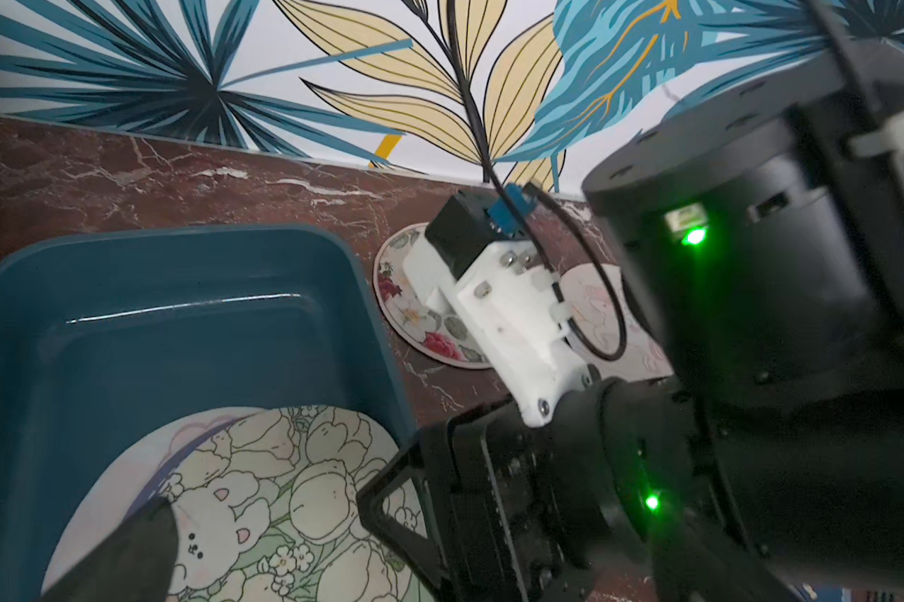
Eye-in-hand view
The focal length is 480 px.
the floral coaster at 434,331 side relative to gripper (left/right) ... right
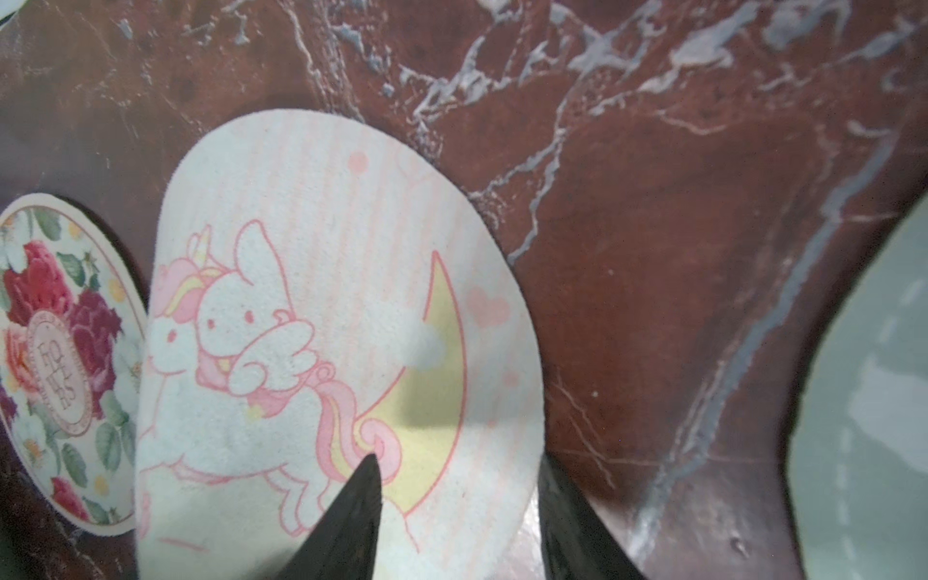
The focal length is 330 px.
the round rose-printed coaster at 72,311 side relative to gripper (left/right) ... left
